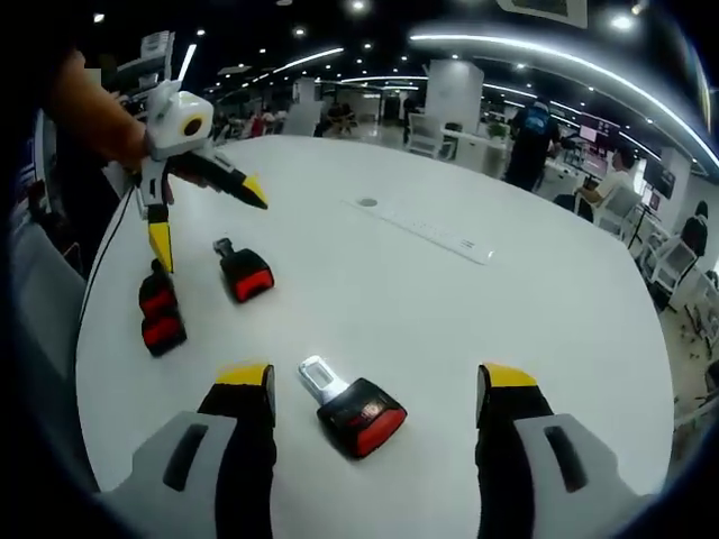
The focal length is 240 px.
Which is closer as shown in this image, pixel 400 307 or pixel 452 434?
pixel 452 434

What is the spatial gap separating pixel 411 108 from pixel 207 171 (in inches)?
221.00

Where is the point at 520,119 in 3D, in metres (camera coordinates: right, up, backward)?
(1.598, 1.517, -1.737)

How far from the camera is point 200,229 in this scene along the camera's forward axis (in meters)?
0.393

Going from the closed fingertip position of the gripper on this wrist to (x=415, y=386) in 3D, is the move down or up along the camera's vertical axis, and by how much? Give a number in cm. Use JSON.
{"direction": "down", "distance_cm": 4.4}

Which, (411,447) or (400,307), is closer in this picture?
(411,447)

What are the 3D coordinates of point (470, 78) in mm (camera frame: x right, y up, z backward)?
(2021, 3673, -3244)

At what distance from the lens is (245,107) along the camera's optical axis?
179.37 inches

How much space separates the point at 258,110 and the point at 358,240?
6.240m

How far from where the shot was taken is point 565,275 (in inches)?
12.92

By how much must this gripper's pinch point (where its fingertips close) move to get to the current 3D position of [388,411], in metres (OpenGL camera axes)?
(0.011, -0.040, -0.017)

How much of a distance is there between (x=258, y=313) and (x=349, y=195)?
375mm

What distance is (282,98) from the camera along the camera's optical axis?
4.679m

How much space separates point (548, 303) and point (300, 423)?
1.130 ft

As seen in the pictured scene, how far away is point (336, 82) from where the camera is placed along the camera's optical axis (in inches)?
184.72

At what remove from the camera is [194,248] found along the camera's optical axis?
1.108ft

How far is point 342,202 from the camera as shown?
501 millimetres

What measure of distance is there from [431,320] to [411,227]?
218mm

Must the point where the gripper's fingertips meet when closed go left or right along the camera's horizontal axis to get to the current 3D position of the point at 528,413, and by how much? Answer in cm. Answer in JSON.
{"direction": "right", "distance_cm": 5.2}

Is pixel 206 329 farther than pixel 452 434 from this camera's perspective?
Yes

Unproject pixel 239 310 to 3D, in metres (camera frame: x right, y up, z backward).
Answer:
(-0.146, -0.052, -0.242)

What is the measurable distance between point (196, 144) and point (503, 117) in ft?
18.457

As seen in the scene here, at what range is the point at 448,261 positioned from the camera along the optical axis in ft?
1.122

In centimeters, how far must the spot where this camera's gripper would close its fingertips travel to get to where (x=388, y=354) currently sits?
9.1

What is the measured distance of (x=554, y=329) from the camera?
0.755 feet

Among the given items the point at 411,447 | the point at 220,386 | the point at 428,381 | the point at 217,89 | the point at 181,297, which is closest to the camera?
the point at 220,386

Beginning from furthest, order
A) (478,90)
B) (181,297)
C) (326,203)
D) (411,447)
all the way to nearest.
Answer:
(478,90)
(326,203)
(181,297)
(411,447)
